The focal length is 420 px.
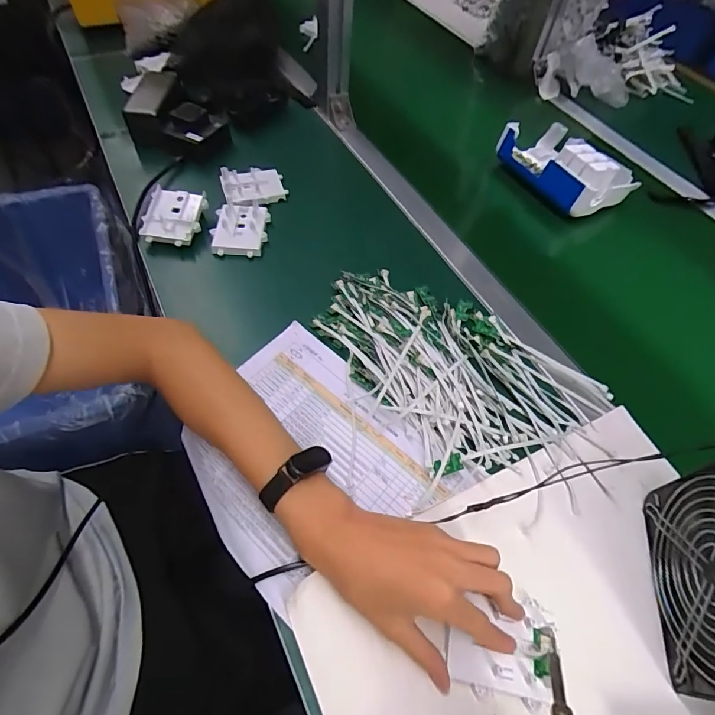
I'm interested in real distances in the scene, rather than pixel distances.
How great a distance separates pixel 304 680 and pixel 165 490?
1.357ft

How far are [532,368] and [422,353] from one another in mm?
129

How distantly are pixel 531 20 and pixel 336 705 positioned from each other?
39.63 inches

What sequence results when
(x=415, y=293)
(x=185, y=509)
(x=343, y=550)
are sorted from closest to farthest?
(x=343, y=550) → (x=415, y=293) → (x=185, y=509)

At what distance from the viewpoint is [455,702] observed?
12.59 inches

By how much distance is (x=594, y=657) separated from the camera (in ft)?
1.095

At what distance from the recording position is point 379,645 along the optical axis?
0.338 m

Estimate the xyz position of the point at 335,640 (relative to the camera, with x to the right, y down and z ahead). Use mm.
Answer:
(-17, 223, 332)

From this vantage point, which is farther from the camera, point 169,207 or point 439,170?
point 439,170

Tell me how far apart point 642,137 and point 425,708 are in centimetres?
109.2

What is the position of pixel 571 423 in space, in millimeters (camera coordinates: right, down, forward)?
(219, 67, 431)

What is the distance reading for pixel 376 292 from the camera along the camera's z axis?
0.491 meters

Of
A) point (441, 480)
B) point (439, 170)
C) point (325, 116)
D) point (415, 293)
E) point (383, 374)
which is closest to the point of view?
point (441, 480)

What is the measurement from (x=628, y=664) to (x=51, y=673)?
469 mm

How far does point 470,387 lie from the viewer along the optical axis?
437 millimetres

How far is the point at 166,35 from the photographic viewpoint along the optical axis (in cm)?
76.8

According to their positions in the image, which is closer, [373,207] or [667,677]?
[667,677]

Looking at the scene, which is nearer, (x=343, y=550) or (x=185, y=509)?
(x=343, y=550)

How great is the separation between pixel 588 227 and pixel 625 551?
472 millimetres

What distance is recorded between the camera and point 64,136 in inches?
54.83

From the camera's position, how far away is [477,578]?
30.0 cm

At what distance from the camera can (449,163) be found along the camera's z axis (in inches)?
42.42

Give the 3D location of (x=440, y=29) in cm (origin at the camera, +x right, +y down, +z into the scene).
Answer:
(17.8, -70.4, 90.5)
